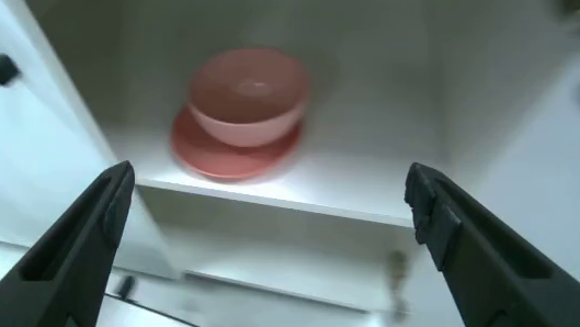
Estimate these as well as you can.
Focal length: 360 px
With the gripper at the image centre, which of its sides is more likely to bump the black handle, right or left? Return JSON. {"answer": "left"}
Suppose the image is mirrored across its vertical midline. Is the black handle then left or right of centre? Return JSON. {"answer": "right"}
